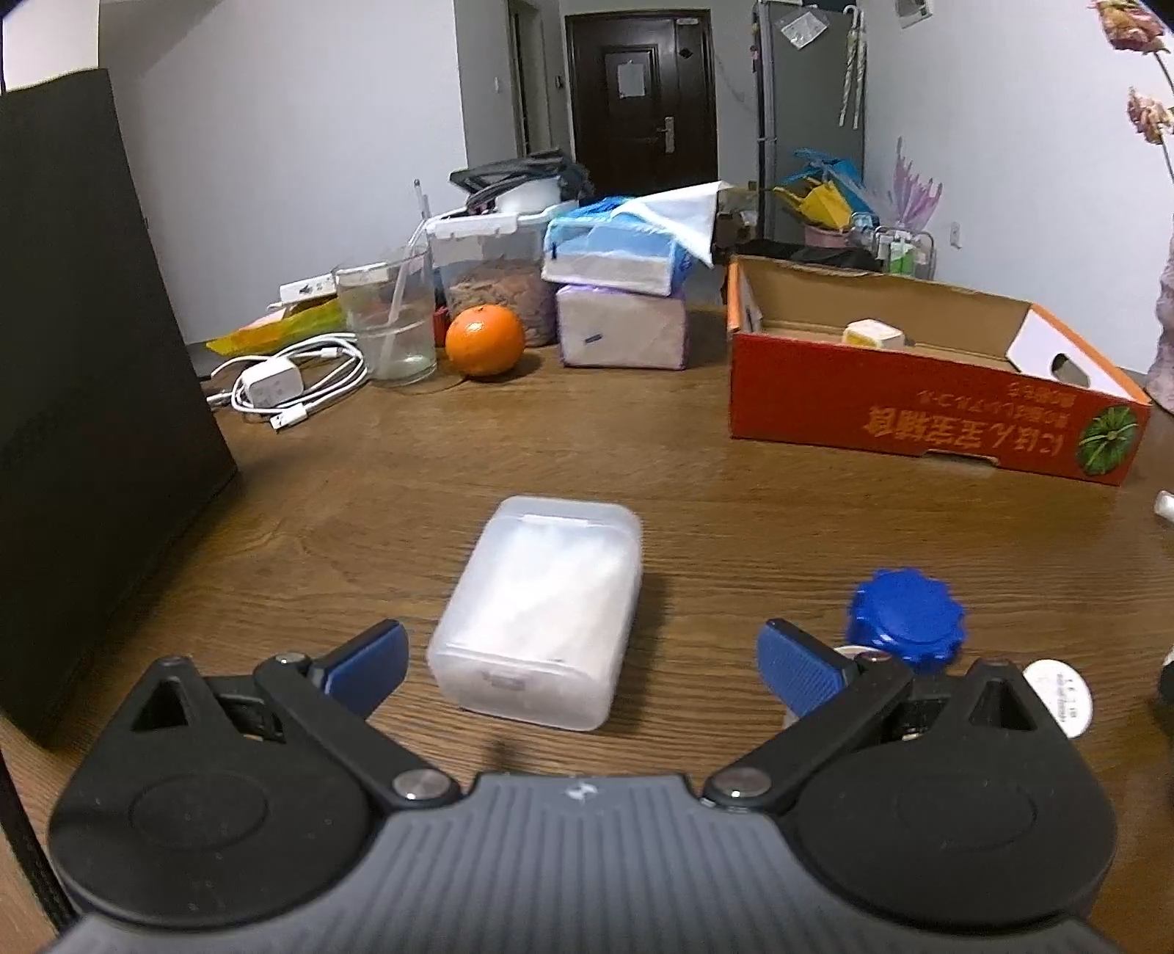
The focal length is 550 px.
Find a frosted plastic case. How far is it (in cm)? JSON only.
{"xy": [532, 634], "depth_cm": 17.4}
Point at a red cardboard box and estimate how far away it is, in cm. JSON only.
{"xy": [976, 385], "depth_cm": 26.0}
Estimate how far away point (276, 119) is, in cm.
209.4
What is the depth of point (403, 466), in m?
0.334
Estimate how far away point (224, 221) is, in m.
2.475
